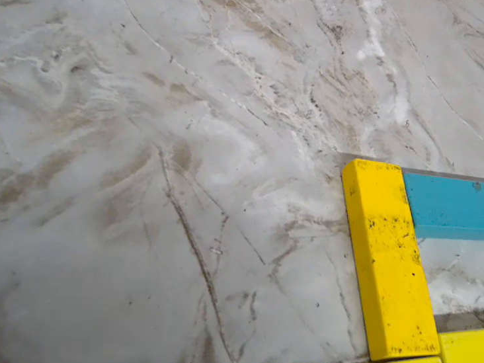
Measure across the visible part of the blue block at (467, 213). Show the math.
Real size ≈ 3.3 cm
Opposite edges: (466, 239), (469, 179)
Size in the image = √((469 - 466)² + (239 - 179)²) = 60 px
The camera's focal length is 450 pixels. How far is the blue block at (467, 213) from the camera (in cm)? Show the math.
Depth = focal length · real size / size in the image = 450 · 3.3 / 60 = 24.8 cm
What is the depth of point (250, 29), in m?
0.25
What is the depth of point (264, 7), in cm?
26.5
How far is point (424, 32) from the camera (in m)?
0.33
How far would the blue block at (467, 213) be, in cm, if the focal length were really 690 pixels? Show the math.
Depth = focal length · real size / size in the image = 690 · 3.3 / 60 = 38.0 cm
